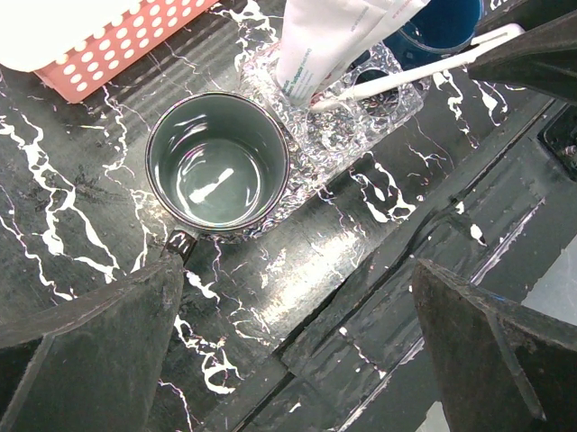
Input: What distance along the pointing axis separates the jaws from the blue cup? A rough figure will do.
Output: 28 centimeters.
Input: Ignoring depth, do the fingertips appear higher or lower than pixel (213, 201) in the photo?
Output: Lower.
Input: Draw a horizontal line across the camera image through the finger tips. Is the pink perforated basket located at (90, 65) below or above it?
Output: Above.
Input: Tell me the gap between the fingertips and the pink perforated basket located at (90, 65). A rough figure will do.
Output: 24 centimeters.
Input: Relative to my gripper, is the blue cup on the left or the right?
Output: Right.
